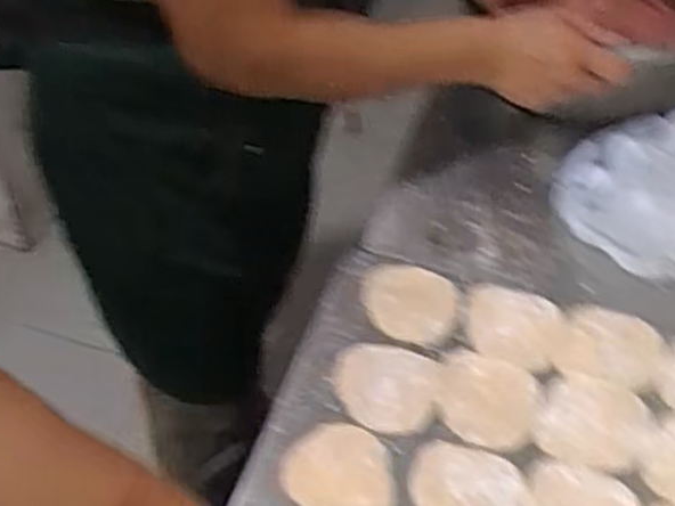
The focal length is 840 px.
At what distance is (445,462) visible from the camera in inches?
23.57

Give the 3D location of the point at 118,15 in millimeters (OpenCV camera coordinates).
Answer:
(-180, -195, 690)

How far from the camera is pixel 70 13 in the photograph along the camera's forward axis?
713 mm

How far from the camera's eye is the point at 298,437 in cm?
61.6

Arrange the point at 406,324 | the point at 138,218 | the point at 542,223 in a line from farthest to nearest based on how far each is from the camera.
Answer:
the point at 138,218 > the point at 542,223 > the point at 406,324

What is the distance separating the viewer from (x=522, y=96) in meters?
0.78

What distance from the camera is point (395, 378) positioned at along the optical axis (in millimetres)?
647

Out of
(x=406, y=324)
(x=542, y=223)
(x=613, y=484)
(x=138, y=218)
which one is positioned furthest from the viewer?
(x=138, y=218)

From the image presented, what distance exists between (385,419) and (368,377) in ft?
0.12

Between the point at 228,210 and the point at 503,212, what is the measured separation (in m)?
0.27

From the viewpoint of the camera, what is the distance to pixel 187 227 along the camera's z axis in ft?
2.81

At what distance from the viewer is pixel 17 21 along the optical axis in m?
0.79

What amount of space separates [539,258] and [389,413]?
0.20 metres

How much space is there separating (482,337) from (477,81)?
234mm

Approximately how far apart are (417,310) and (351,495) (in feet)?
0.55

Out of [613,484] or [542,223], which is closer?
[613,484]

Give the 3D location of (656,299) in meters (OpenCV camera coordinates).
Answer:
(0.262, 0.038, 0.697)

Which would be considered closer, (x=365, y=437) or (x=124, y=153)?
(x=365, y=437)

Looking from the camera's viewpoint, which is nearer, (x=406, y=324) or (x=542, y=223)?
(x=406, y=324)

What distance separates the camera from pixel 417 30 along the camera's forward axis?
698 mm

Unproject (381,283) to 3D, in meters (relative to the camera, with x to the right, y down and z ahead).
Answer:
(0.037, 0.025, 0.704)

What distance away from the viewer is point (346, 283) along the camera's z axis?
2.322ft

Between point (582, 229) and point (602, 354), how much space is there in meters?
0.13
